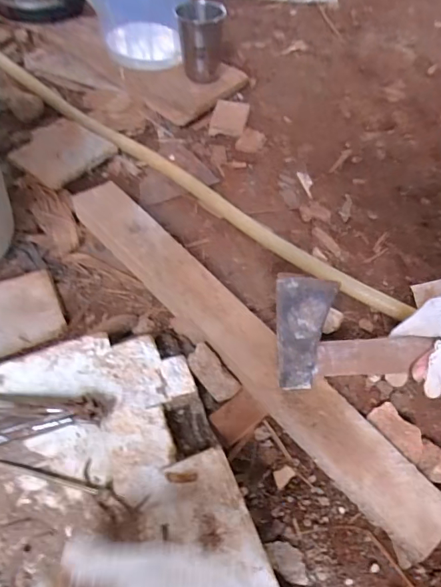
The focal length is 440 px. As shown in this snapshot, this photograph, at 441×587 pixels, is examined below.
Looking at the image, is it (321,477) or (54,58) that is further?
(54,58)

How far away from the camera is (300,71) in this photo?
0.762 meters

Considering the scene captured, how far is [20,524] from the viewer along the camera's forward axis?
1.108 ft

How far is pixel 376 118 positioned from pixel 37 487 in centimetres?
67.2

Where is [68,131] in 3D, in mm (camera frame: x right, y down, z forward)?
(-216, -228, 682)

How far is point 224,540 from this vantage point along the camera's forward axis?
33.2 centimetres

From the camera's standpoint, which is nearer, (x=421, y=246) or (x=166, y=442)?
(x=166, y=442)

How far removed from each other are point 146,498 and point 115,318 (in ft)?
0.690

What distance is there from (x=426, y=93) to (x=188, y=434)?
26.16 inches

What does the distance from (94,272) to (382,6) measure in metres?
0.745

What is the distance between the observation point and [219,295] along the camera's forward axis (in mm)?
477

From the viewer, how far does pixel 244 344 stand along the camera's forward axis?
442 millimetres

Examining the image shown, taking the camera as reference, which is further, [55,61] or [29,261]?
[55,61]

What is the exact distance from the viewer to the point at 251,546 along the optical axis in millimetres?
330

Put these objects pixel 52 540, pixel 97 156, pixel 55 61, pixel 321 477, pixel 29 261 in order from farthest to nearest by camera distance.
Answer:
pixel 55 61, pixel 97 156, pixel 29 261, pixel 321 477, pixel 52 540

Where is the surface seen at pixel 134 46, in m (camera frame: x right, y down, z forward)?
(-0.134, -0.391, 0.767)

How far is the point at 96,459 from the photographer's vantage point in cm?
36.9

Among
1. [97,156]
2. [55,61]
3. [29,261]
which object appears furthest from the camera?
[55,61]

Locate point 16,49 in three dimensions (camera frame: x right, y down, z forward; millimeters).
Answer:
(-350, -417, 845)

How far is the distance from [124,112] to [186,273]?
0.351m

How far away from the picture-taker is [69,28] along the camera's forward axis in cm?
83.0

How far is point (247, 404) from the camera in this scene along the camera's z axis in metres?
0.437

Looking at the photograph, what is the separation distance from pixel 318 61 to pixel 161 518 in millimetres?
749
